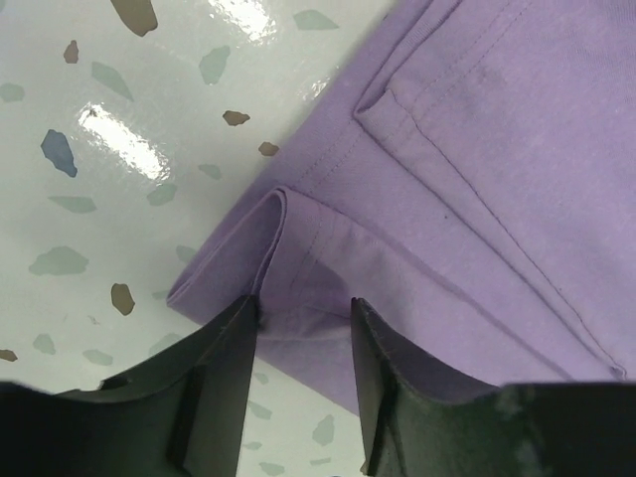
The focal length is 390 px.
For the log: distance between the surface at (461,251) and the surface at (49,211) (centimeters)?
The vector from the surface at (461,251) to the surface at (49,211) has a length of 16.2 cm.

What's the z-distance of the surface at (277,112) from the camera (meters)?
Seen from the camera, the surface at (277,112) lies at a depth of 0.138 m.

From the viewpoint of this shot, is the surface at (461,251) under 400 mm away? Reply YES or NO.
YES

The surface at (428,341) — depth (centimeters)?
In camera coordinates, the surface at (428,341) has a depth of 17.3 cm.

